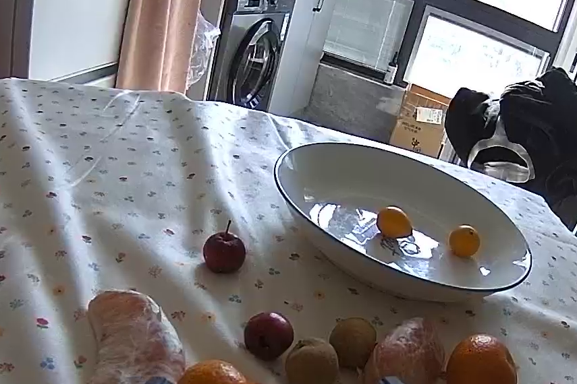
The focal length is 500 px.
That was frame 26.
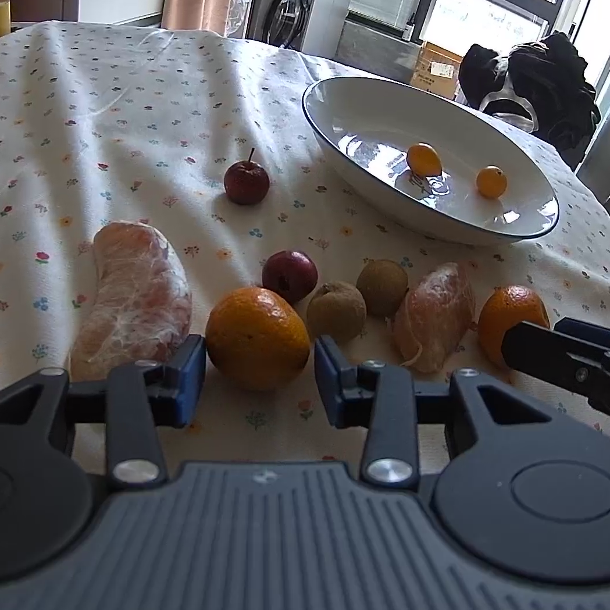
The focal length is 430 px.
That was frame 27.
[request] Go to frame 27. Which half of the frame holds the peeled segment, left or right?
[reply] left
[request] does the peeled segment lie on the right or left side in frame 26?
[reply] right
